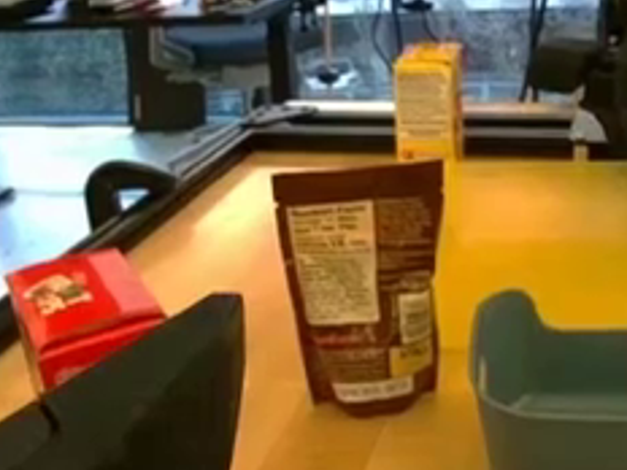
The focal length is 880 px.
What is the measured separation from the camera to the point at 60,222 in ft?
10.15

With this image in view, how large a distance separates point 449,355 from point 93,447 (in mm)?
420

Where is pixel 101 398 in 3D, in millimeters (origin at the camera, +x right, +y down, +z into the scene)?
(-18, 14, 78)

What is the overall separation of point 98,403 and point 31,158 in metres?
3.77

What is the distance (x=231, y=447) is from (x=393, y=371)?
33.6cm

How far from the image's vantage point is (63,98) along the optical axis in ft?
12.45

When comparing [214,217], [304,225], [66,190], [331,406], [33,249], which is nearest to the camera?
[304,225]

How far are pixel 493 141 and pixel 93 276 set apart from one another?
52.2 centimetres

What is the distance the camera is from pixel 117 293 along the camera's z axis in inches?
11.92

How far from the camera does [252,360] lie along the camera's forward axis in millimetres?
495

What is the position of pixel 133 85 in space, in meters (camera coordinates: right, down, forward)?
(-0.720, -0.607, 3.532)

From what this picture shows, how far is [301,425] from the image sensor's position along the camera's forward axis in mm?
434

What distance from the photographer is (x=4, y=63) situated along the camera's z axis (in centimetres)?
380.3

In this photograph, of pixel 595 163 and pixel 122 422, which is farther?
pixel 595 163

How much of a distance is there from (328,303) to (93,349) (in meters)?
0.16

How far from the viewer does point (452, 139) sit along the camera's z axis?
599 mm

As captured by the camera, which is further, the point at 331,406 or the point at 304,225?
the point at 331,406

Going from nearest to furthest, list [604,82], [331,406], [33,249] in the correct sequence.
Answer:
[331,406] < [604,82] < [33,249]

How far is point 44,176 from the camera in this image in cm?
345.2

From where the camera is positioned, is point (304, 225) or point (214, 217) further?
point (214, 217)

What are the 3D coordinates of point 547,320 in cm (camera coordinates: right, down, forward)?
(12.2, 4.4, 45.5)

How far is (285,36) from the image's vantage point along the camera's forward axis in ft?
7.59

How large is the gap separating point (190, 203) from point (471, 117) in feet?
0.92
